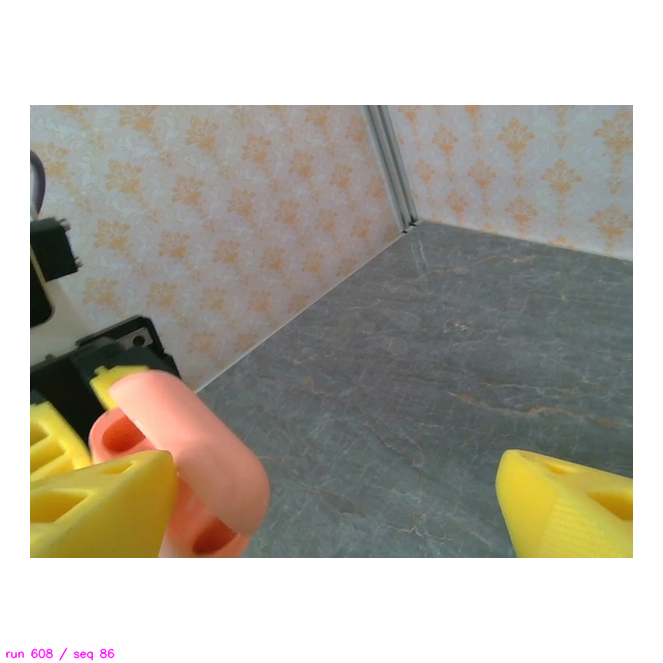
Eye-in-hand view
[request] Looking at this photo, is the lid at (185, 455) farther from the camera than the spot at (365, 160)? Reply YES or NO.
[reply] NO.
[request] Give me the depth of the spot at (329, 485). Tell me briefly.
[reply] 43.4 cm, roughly.
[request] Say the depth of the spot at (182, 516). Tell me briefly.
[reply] Roughly 9.6 cm.
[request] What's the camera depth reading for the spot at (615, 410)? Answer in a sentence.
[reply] I'd estimate 37.0 cm.
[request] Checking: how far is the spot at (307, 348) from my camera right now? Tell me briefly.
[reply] Roughly 64.2 cm from the viewpoint.
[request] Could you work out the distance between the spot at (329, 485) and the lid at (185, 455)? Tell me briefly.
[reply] roughly 36.9 cm
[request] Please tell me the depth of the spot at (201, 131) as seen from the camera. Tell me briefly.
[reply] Estimated at 60.5 cm.
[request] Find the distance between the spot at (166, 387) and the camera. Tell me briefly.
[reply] 11.2 cm from the camera.
